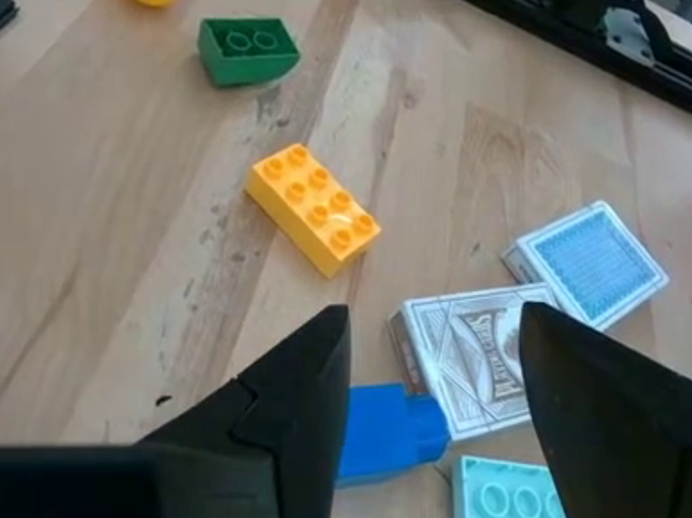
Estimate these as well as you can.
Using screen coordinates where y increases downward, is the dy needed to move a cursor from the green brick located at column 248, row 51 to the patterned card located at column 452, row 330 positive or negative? positive
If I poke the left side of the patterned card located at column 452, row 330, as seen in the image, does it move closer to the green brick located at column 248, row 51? no
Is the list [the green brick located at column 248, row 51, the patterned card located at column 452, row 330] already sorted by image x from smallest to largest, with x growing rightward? yes
